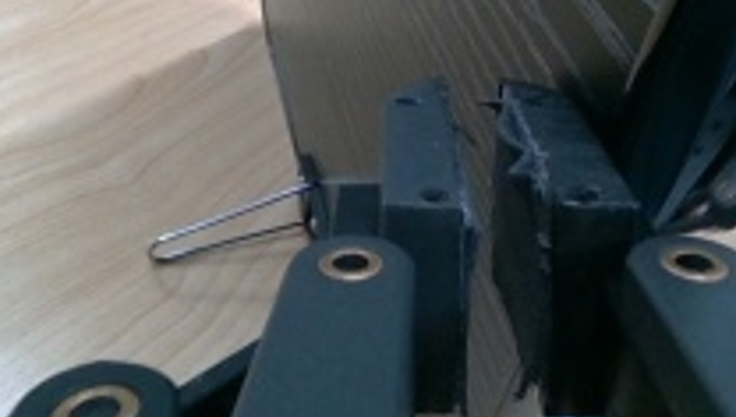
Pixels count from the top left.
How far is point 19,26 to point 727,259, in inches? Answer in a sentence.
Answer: The distance is about 14.3 inches.
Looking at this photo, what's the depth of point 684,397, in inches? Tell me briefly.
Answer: Around 2.5 inches.
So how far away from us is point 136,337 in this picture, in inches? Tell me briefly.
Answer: Roughly 11.2 inches from the viewpoint.
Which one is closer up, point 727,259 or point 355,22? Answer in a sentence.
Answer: The nearer one is point 727,259.
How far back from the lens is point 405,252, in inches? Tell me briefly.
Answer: Roughly 3.0 inches.
